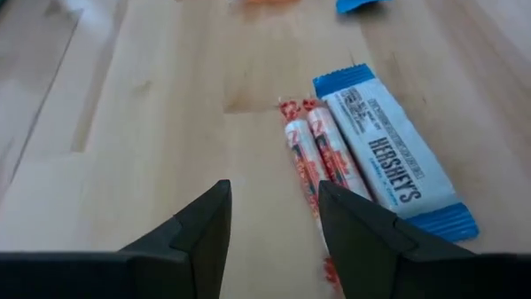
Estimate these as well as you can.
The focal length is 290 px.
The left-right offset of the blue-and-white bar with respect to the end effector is 5.5 centimetres right.
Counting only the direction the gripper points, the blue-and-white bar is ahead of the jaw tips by 1.9 centimetres.
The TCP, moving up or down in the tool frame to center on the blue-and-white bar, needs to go 0.4 centimetres up.
